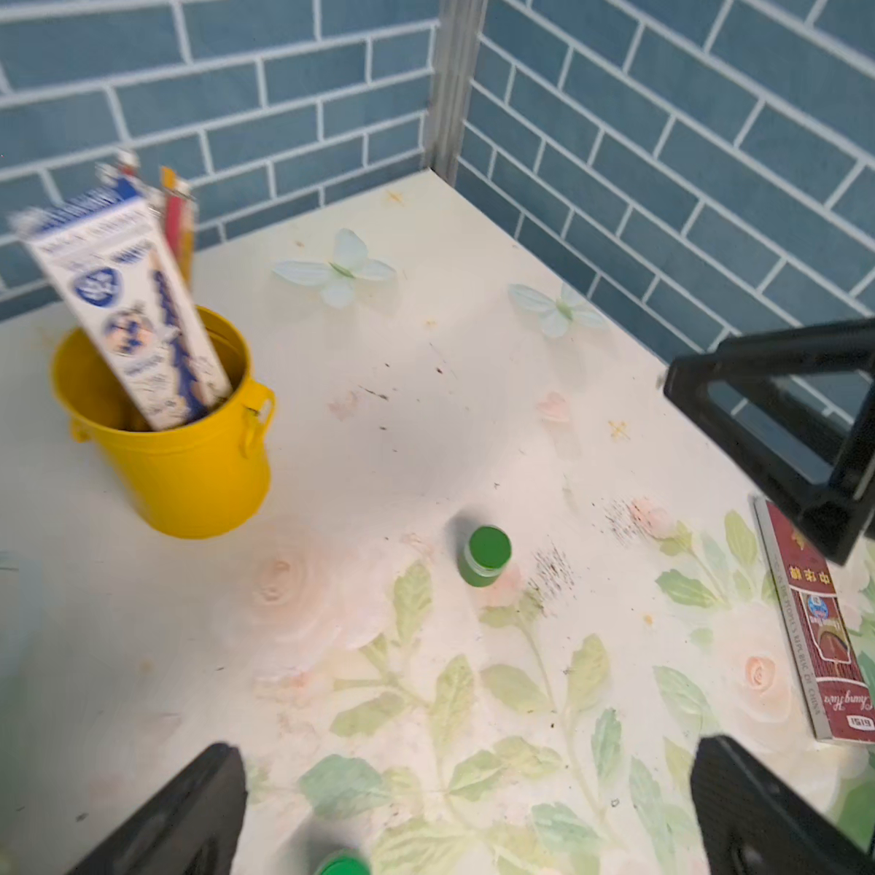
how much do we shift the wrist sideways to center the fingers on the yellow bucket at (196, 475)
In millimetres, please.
I'd say 159 mm left.
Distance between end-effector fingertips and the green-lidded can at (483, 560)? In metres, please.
Around 0.246 m to the green-lidded can at (483, 560).
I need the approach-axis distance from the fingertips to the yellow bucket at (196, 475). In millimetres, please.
191 mm in the pointing direction.
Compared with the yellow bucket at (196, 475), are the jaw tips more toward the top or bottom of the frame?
The jaw tips are closer to the bottom edge than the yellow bucket at (196, 475).
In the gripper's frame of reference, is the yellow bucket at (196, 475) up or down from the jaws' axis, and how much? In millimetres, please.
It's 44 mm down.
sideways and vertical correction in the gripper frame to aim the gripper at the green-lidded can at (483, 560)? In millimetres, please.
It's 9 mm right and 119 mm down.
